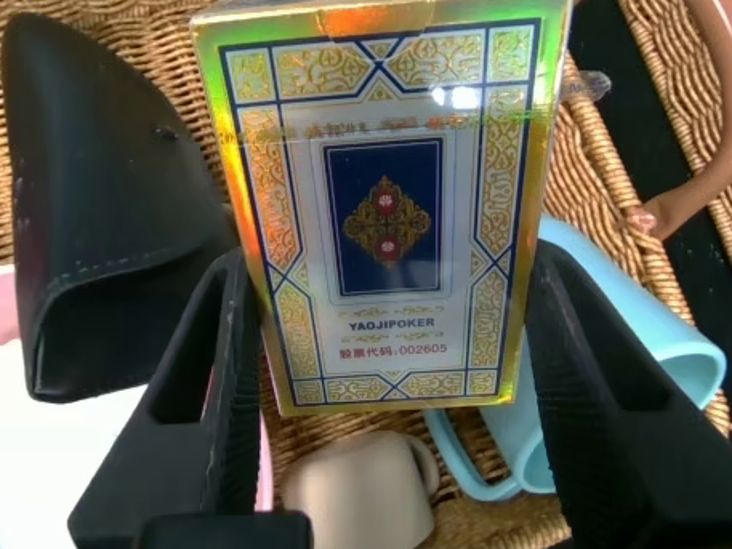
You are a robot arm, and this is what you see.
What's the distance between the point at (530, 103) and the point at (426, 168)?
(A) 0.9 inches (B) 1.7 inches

A

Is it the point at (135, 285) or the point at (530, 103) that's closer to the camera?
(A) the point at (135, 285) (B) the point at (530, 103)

B

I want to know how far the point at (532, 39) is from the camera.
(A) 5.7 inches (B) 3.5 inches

B

